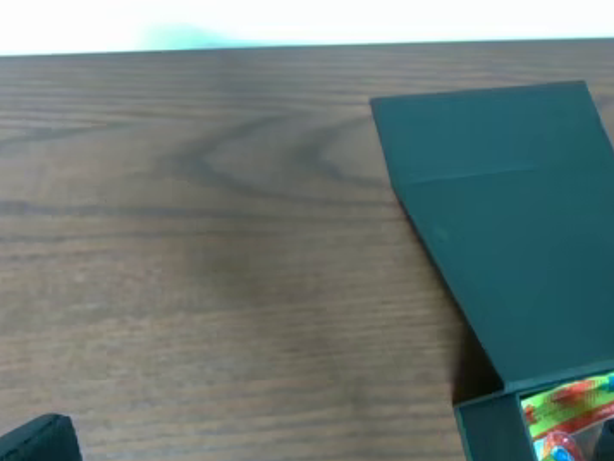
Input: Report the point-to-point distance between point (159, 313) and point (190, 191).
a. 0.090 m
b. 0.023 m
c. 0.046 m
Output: a
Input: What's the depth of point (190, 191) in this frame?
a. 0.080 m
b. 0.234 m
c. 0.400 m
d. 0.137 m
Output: c
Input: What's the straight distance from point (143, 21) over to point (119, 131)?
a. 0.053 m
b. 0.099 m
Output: b
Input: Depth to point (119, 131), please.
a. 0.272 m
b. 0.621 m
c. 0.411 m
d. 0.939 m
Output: c
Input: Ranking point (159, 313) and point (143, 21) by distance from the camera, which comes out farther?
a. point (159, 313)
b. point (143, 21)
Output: b
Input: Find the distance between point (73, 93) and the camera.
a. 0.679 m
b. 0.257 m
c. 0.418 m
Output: c
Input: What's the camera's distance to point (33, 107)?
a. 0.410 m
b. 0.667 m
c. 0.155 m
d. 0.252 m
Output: a
